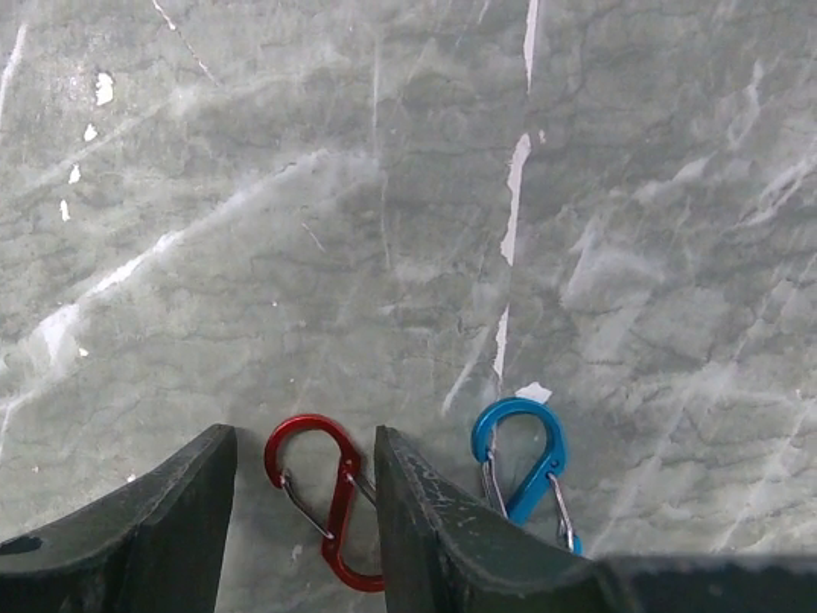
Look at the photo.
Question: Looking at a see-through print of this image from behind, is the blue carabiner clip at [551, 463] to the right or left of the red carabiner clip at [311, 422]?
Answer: left

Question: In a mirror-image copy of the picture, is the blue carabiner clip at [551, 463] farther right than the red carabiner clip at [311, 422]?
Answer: no

